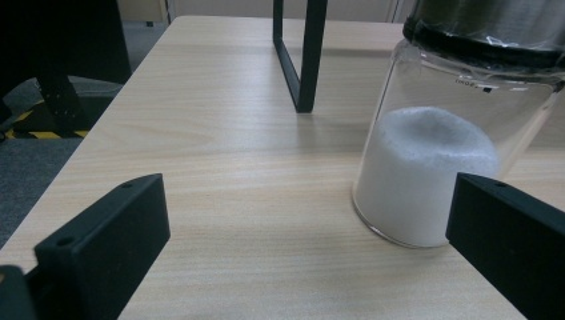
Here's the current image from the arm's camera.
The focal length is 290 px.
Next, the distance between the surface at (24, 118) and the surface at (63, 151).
33.5 cm.
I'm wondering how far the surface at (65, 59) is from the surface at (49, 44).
11.0 cm.
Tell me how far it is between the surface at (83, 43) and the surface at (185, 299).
135.7 cm.
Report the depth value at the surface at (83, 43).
116.0 cm.
